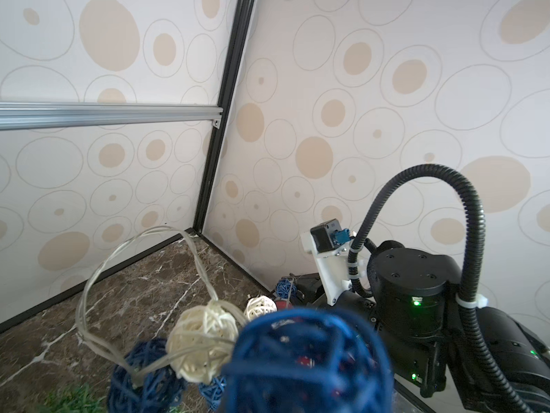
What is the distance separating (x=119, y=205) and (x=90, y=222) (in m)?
0.07

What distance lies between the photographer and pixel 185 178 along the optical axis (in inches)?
29.33

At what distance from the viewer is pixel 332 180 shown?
0.62 metres

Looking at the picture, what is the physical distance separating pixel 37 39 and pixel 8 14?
3.5 centimetres

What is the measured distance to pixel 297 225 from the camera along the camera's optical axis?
717mm

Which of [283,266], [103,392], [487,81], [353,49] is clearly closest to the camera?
[103,392]

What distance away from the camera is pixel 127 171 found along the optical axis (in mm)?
558

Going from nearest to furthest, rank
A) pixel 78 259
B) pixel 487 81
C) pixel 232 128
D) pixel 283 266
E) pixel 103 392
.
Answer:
pixel 103 392, pixel 487 81, pixel 78 259, pixel 232 128, pixel 283 266

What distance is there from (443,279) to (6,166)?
2.072 feet

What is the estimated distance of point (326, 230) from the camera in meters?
0.28

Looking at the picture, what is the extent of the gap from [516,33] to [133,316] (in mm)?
926

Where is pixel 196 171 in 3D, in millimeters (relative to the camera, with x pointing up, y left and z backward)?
(112, 274, -775)

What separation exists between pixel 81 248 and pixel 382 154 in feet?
2.53

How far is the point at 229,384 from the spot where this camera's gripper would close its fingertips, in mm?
32

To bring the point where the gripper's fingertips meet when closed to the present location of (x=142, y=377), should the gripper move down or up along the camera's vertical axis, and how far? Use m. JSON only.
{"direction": "down", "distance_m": 0.023}

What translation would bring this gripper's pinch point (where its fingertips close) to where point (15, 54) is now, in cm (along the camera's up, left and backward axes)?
(25.9, 37.3, -21.3)

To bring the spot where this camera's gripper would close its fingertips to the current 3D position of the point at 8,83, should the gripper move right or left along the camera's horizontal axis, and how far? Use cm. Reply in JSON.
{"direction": "left", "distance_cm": 39.3}

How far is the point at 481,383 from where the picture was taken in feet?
0.66

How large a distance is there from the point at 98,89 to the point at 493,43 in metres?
0.71

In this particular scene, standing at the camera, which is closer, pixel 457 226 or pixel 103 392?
pixel 103 392

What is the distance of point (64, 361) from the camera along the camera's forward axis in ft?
1.44

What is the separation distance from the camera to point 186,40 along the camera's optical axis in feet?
1.70

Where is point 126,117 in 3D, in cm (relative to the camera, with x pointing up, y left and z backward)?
(17.5, 31.1, -45.8)

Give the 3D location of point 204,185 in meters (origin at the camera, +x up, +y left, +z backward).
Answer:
(0.072, 0.261, -0.832)

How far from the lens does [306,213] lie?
0.69 metres

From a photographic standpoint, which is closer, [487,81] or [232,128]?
[487,81]

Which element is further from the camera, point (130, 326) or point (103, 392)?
point (130, 326)
